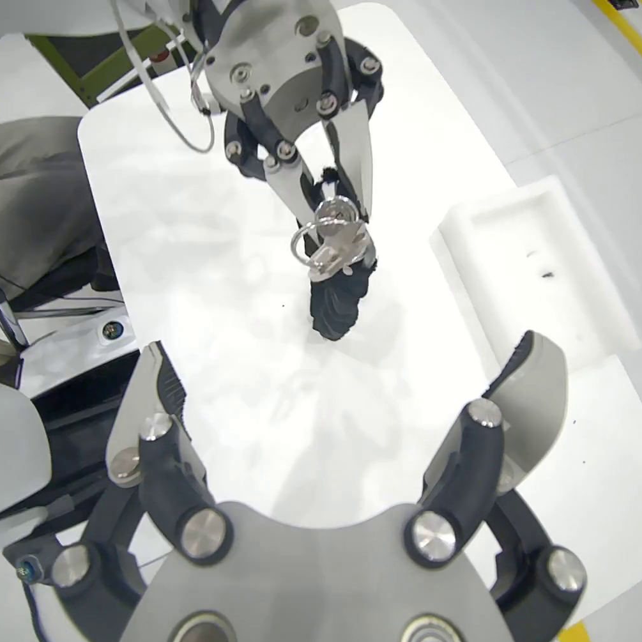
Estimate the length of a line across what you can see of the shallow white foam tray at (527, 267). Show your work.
Real size ≈ 18.8 cm
Opposite edges: (461, 312), (599, 255)
Size in pixels = √((599 − 461)² + (312 − 255)²) = 149 px
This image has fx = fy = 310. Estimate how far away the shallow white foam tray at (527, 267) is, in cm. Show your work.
Depth = focal length × real size / size in pixels = 310 × 18.8 / 149 = 39.1 cm
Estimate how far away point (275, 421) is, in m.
0.396
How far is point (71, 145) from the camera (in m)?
0.587
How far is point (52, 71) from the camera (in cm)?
129.4
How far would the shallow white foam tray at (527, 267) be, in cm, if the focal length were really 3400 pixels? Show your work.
Depth = focal length × real size / size in pixels = 3400 × 18.8 / 149 = 429.0 cm
